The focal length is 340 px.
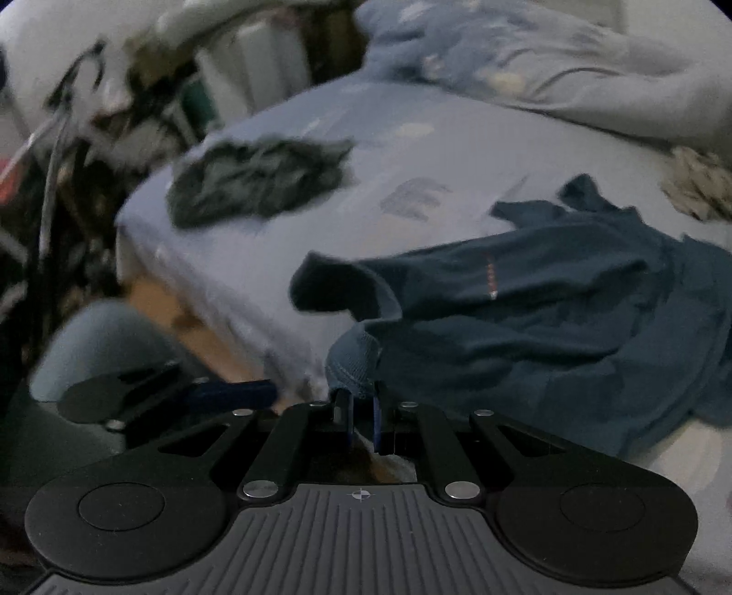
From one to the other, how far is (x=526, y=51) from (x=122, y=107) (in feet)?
5.00

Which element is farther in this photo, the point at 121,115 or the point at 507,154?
the point at 121,115

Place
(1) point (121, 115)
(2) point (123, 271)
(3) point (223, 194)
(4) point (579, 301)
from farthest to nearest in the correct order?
(1) point (121, 115) → (2) point (123, 271) → (3) point (223, 194) → (4) point (579, 301)

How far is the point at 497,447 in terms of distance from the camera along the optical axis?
0.07 metres

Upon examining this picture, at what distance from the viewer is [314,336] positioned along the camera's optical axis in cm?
34.9

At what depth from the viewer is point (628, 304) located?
0.944 feet

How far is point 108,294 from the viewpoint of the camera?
1136mm

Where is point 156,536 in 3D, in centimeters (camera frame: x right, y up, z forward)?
(-3.3, -3.7, 3.9)

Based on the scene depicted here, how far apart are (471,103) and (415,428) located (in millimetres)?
867

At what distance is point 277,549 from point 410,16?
1148 mm

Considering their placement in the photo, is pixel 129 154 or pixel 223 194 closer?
pixel 223 194

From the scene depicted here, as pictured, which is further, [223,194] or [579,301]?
[223,194]

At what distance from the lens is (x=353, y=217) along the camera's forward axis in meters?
0.46

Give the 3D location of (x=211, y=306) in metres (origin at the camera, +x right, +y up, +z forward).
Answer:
(-0.206, 0.002, 0.444)

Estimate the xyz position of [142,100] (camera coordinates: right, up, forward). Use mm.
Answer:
(-1033, 977, 1164)

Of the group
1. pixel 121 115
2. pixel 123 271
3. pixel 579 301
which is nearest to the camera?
pixel 579 301

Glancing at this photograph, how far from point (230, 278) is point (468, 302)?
0.992ft

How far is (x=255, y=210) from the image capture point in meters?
0.50

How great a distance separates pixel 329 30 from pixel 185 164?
112.3 cm

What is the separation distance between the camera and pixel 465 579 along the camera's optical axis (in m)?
0.04

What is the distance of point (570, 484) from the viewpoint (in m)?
0.05

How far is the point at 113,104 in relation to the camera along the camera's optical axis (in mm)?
1054

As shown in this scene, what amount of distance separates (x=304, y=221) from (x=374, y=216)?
0.10 metres
